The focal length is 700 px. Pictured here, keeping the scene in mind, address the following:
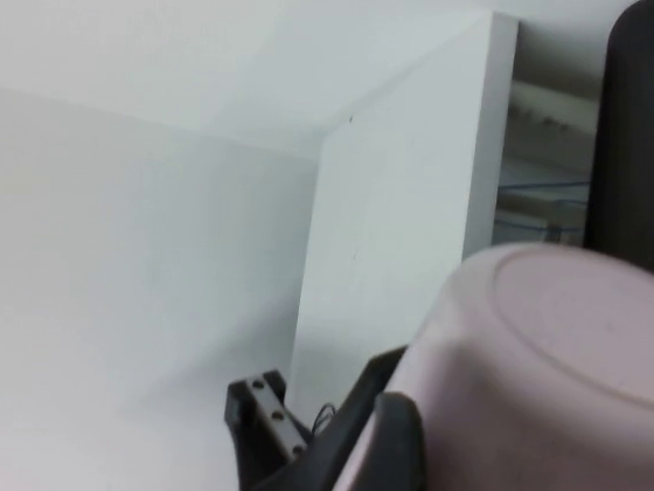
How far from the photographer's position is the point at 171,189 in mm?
1037

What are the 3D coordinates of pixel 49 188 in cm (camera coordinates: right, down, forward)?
(-38.2, -7.8, 97.6)

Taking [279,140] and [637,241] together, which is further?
[279,140]

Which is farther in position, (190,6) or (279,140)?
(279,140)

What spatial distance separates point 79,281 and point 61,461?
0.813 feet

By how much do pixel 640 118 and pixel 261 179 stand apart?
60.7cm

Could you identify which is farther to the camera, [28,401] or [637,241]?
[28,401]

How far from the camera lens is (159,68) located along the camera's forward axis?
0.81 m

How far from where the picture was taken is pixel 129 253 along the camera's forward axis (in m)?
1.02

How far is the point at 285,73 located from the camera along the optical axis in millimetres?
804

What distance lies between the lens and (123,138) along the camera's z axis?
1010mm

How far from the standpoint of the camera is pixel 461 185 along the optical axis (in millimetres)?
703

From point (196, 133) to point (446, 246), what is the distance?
1.590 ft

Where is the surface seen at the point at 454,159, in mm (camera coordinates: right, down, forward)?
(131, -88, 723)

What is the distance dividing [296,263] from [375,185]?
0.919ft

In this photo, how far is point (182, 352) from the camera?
3.412 ft

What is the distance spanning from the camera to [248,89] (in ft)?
2.82

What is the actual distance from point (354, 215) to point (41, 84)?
1.409ft

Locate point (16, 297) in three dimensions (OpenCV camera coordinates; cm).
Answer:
(-42.2, 7.1, 96.5)

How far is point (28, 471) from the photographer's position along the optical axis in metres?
0.96

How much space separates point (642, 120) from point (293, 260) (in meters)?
0.62
